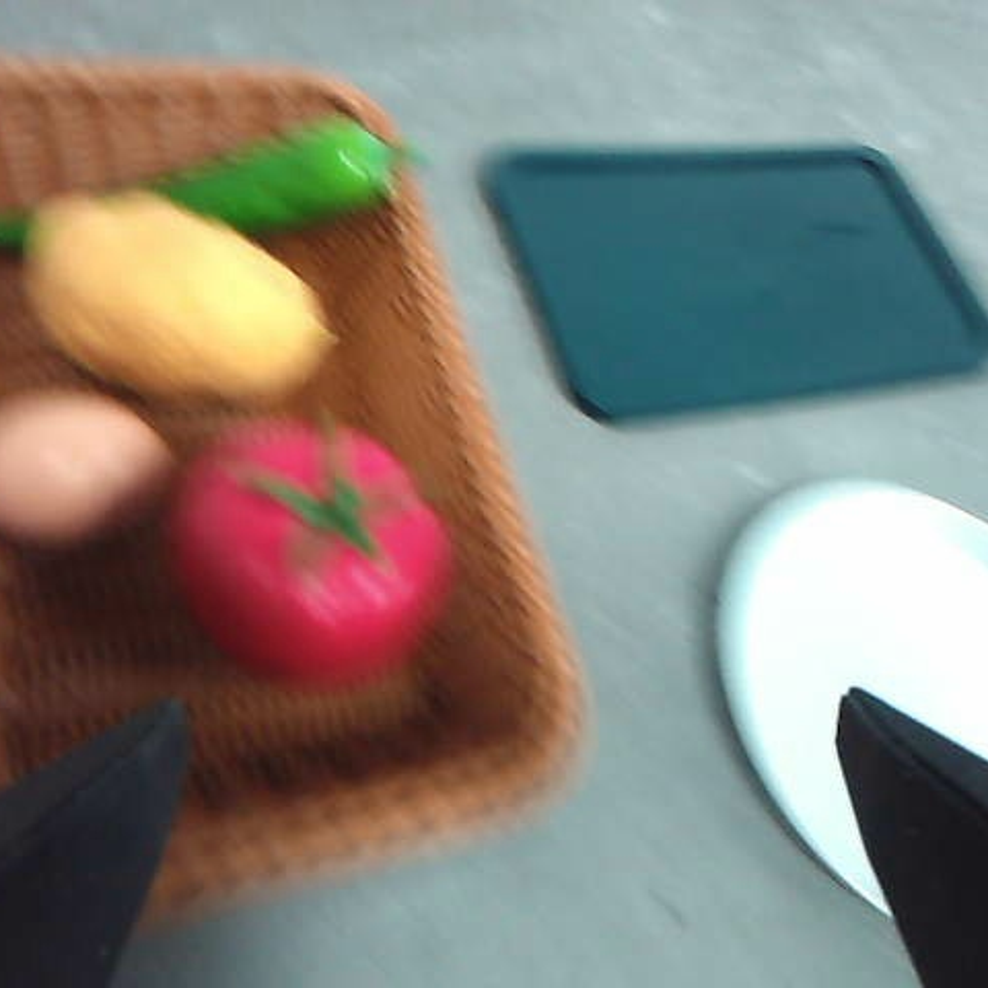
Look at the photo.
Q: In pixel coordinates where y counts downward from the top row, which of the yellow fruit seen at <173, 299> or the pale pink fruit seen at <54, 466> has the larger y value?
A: the pale pink fruit
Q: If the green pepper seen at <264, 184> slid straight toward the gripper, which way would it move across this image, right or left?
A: right
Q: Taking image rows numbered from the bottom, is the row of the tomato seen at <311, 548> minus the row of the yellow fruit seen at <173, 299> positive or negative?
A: negative
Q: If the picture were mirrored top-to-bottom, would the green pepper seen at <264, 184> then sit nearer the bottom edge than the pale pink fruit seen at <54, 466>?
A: yes
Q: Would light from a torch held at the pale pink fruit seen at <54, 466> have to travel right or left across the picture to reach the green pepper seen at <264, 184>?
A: right
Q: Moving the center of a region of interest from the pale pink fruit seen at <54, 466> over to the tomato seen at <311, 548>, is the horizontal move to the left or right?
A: right
